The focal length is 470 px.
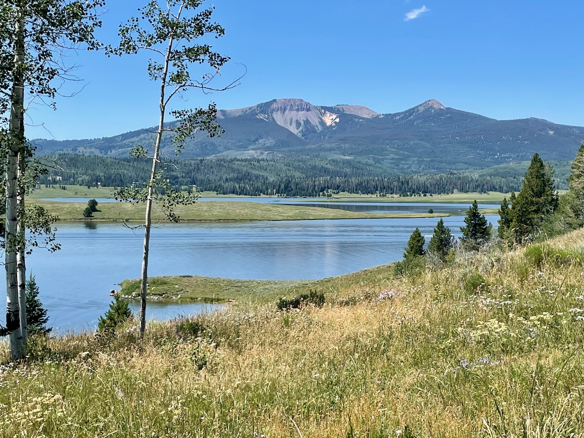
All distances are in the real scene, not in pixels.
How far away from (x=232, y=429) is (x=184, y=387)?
1.31 m

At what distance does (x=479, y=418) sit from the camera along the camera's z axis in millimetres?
3424

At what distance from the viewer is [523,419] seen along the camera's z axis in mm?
3095

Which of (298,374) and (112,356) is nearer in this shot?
(298,374)

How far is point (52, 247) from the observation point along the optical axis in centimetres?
1139

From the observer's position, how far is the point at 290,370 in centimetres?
573

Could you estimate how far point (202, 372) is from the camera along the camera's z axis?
584 centimetres

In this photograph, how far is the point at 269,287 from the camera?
51999 mm

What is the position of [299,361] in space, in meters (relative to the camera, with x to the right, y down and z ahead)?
(0.10, 1.84, 6.10)

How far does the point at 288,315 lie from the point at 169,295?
145 ft

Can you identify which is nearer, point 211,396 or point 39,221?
point 211,396

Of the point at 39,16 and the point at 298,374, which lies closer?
the point at 298,374

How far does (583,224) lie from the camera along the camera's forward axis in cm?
5272

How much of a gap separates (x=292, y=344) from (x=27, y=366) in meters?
4.84

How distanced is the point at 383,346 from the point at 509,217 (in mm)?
62088

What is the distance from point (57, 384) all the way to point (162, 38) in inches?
412

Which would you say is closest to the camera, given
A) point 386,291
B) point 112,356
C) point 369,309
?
point 112,356

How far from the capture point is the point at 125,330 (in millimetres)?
13232

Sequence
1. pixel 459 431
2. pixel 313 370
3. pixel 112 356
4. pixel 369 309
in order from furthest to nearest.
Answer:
pixel 369 309, pixel 112 356, pixel 313 370, pixel 459 431

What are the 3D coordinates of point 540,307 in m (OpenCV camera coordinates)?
(3.87, 1.38, 7.14)

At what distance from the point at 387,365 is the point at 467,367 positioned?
1.07m

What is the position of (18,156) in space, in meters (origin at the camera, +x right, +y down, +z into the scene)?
(-5.67, -1.30, 10.28)

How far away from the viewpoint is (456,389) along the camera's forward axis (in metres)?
4.26
